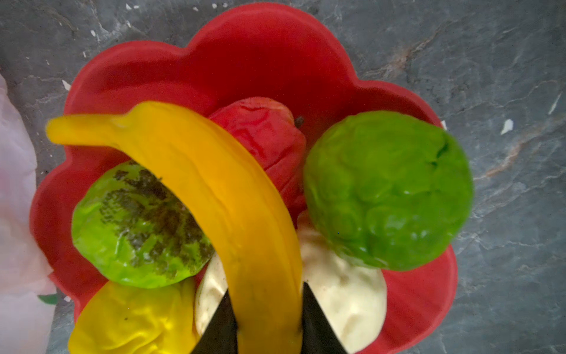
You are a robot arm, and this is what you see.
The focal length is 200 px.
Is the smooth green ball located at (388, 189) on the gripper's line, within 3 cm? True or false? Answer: false
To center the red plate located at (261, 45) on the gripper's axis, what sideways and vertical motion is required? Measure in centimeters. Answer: 0.4 cm to the left and 9.8 cm up
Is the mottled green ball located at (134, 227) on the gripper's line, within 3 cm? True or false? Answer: false
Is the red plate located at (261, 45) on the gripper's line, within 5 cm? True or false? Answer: false
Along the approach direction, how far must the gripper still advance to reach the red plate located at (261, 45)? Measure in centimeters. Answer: 6.0 cm
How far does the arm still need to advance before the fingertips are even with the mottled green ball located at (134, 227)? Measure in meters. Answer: 0.014 m
